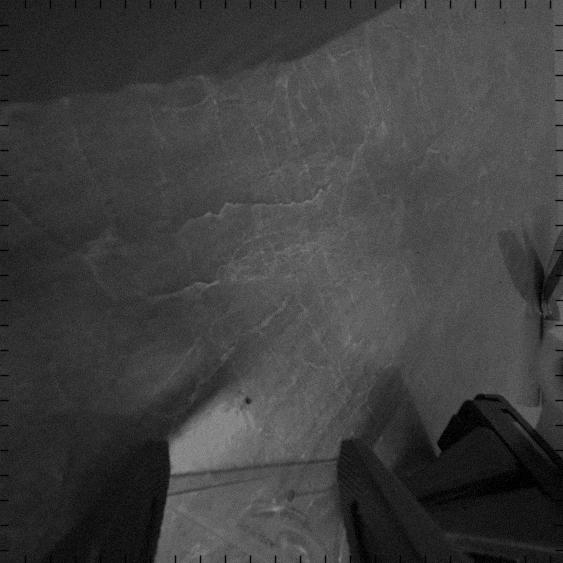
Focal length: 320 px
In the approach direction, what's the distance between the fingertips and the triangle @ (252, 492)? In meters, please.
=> 0.011
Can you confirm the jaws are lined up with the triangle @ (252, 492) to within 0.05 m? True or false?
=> True
